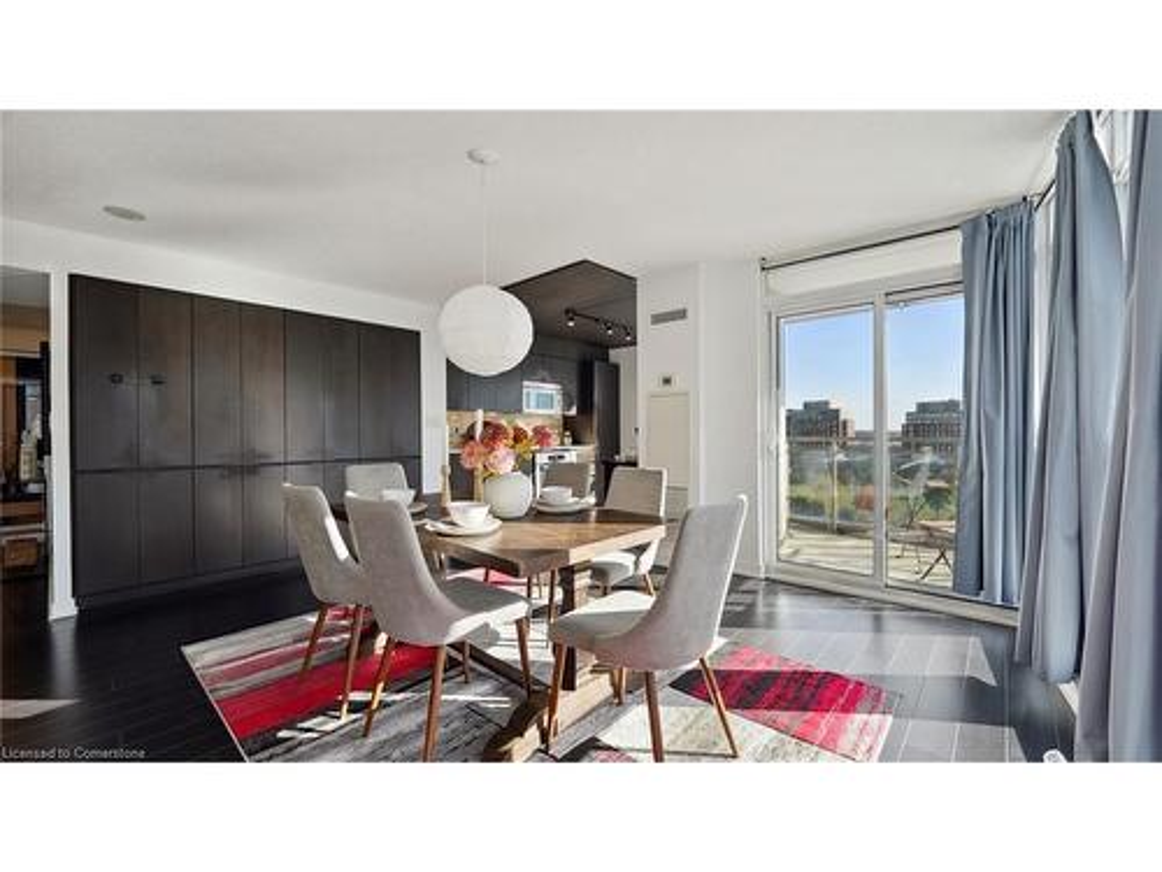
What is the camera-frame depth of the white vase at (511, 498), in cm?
225.2
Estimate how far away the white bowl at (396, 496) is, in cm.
244.0
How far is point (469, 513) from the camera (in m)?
1.924
